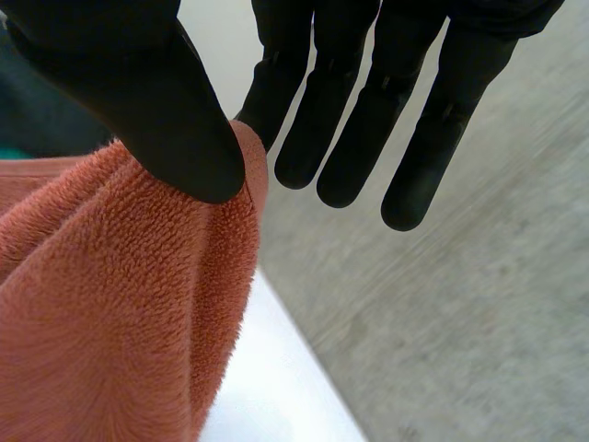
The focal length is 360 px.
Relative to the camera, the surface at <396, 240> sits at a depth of 657 mm.
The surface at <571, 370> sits 484 mm from the camera.
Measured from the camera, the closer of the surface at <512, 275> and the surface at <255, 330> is the surface at <512, 275>.
